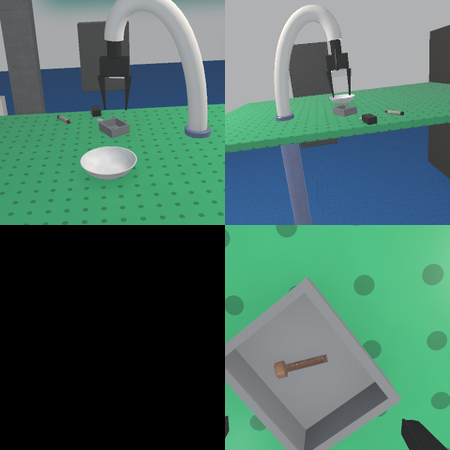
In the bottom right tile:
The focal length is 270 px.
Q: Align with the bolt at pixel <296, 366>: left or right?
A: left
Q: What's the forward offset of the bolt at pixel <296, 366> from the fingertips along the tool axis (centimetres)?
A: ~7.3 centimetres
